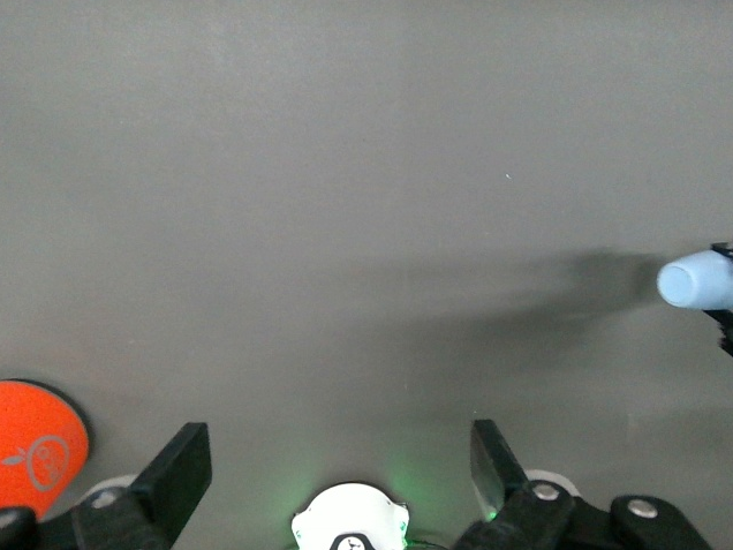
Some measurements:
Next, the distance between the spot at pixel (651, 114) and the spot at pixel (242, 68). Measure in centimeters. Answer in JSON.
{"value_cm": 51.2}
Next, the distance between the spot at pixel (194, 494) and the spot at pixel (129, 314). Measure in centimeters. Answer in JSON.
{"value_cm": 53.2}
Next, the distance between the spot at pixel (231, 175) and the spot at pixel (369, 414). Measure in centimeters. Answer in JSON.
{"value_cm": 38.9}
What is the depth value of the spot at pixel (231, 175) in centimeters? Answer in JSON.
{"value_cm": 55.6}
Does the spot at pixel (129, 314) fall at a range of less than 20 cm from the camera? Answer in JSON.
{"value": false}
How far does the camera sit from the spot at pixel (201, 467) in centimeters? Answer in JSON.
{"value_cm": 14.7}
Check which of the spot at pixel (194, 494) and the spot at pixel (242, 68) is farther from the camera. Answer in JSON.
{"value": "spot at pixel (242, 68)"}
